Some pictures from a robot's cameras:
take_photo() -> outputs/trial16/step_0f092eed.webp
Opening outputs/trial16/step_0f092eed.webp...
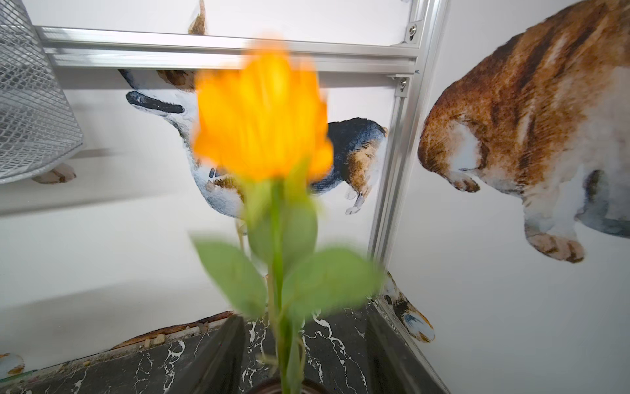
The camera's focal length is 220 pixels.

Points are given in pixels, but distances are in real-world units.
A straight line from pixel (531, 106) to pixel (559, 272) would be 6 inches long.
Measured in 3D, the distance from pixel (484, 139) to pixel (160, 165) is 17 inches.
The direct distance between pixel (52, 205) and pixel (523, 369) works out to 24 inches.
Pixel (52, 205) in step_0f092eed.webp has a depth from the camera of 11 inches.
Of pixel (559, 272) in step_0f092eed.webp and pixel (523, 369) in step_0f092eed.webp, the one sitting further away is pixel (523, 369) in step_0f092eed.webp.
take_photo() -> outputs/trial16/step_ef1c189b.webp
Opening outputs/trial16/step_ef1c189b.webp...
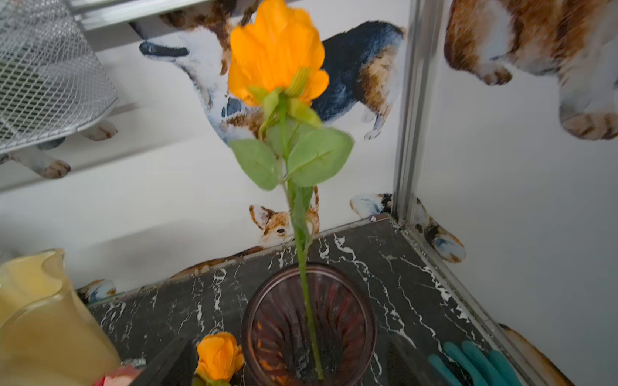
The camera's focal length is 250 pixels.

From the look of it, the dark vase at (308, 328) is 9 inches from the camera.
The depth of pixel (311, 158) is 7 inches.
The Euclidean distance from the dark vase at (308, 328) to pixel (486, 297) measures 14 inches.
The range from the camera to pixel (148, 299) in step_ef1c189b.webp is 18 inches.
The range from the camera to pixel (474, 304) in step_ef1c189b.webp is 17 inches.
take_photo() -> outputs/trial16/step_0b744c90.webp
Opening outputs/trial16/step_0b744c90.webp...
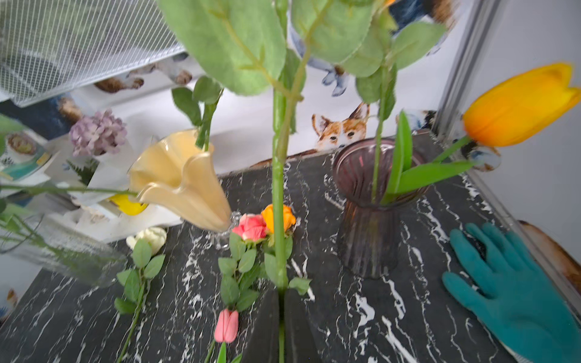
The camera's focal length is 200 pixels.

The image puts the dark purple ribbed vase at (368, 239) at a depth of 11 inches.
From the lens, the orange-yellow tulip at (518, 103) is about 4 inches away.
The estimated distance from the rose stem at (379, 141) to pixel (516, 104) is 5 inches.
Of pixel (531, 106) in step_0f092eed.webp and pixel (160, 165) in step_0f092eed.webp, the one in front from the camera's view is pixel (531, 106) in step_0f092eed.webp.
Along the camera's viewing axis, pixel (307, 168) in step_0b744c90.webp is 22 inches out.
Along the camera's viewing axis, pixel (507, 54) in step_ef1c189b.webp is 12 inches out.
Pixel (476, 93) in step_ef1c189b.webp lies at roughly 14 inches from the camera.
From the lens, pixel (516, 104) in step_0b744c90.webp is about 4 inches away.
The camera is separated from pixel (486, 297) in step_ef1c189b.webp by 16 inches.
